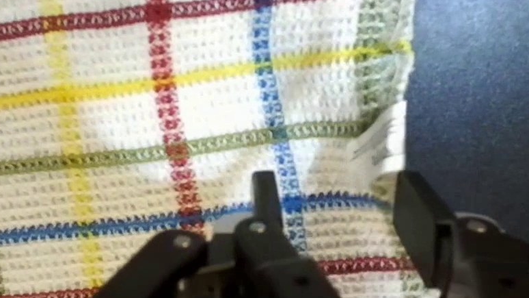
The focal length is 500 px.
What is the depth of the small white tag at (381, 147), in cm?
19.0
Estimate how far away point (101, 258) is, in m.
0.212
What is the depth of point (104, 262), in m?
0.212
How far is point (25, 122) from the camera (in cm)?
20.4
